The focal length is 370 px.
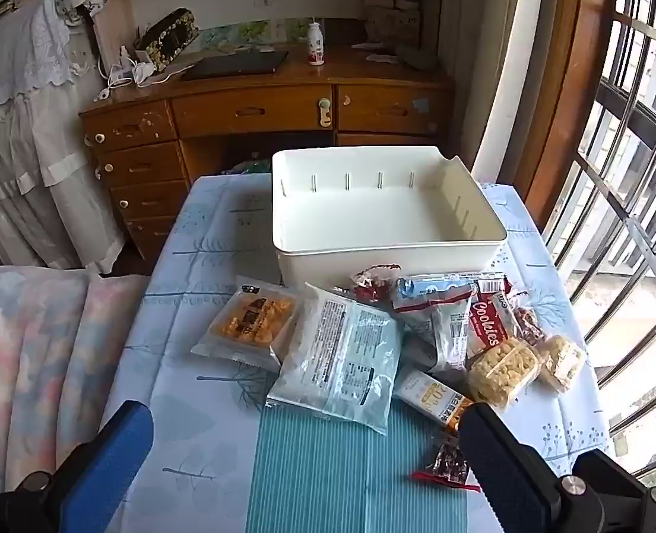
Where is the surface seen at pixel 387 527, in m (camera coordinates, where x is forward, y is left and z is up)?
(0.296, -0.065, -0.260)

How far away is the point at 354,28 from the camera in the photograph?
124.5 centimetres

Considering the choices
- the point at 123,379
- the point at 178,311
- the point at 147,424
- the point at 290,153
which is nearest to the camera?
the point at 147,424

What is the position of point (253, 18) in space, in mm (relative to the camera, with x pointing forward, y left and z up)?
(1219, 276, 1020)

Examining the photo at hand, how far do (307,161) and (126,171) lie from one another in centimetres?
86.8

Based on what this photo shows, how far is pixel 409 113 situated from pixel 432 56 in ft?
0.897

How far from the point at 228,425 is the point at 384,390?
7.06 inches

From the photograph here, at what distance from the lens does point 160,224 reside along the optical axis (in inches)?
52.19

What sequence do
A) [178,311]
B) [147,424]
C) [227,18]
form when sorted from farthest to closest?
1. [227,18]
2. [178,311]
3. [147,424]

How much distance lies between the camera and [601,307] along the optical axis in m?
1.277

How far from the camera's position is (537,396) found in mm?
391

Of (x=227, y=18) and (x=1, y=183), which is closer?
(x=1, y=183)

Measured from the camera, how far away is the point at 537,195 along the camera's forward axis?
0.866m

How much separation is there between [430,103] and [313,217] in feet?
2.109

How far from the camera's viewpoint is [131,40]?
1152mm

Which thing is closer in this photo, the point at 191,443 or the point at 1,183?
the point at 191,443

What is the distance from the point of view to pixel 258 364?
0.390 m

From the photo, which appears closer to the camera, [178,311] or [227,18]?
[178,311]

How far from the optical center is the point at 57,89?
2.987 feet

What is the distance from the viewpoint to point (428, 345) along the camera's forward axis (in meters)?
0.408

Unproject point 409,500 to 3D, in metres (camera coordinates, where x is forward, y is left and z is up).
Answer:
(0.316, -0.089, -0.239)

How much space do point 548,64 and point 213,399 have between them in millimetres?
956

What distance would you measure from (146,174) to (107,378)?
879mm
